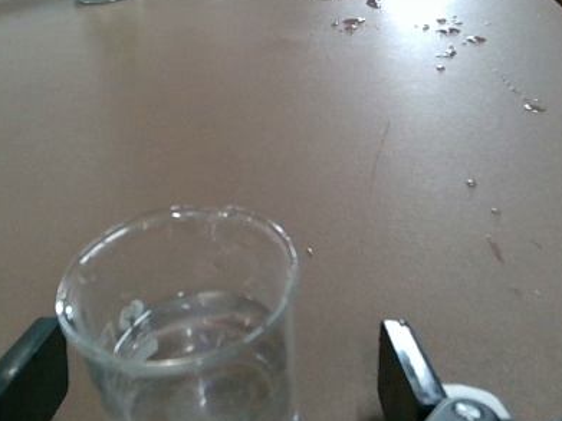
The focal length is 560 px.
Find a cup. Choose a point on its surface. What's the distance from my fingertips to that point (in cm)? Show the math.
Where the fingertips would meet: at (228, 332), depth ≈ 16.4 cm
Cup: at (177, 301), depth ≈ 18.2 cm
Forward = object depth - fingertip depth = 18.2 - 16.4 = 1.8 cm
Right of the fingertips ≈ -1.8 cm
Down from the fingertips ≈ -0.4 cm
Straight-line distance = √(forward² + right² + down²) = √(1.8² + (-1.8)² + (-0.4)²) = 2.6 cm
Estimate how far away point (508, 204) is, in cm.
22.5
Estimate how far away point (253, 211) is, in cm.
23.2
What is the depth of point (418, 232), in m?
0.213
